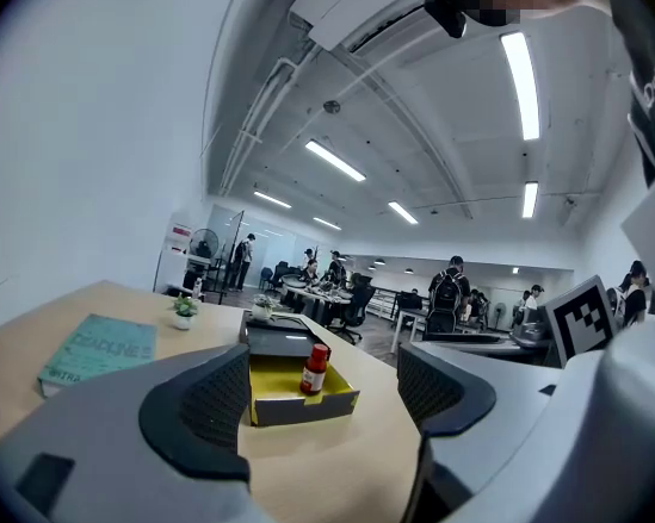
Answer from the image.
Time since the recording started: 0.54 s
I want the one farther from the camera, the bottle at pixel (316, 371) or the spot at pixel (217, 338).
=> The spot at pixel (217, 338).
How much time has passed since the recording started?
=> 0.54 s have passed since the recording started.
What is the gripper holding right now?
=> Nothing, it looks empty.
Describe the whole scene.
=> A gripper reaches over a light wooden table in a large white room with long ceiling lights. On the table are a teal book, small potted plants, and an open box with a red container in it. Several people are standing or working around desks in the background.
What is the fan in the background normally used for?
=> It is normally used to move air around and keep people cool.
